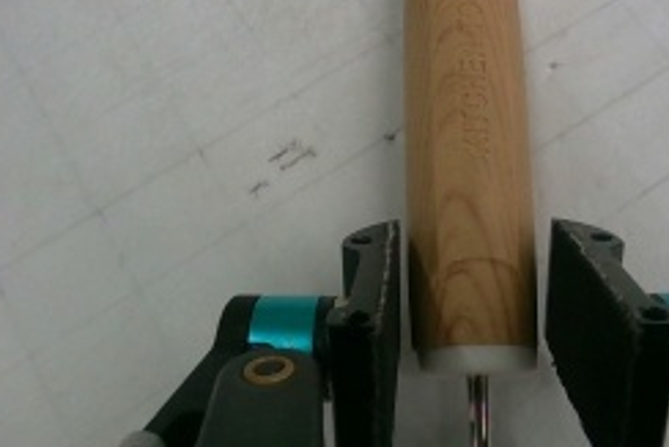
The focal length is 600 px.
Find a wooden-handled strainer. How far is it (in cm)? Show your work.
Pixel: (470, 154)
Endpoints: (407, 148), (527, 143)
Size in pixels = sqrt((527 - 407)^2 + (148 - 143)^2) = 120 px
Actual size ≈ 1.9 cm
Depth = focal length * actual size / size in pixels = 600 * 1.9 / 120 = 9.5 cm
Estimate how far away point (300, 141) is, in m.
0.12
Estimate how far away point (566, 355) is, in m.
0.09
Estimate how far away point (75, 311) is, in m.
0.12
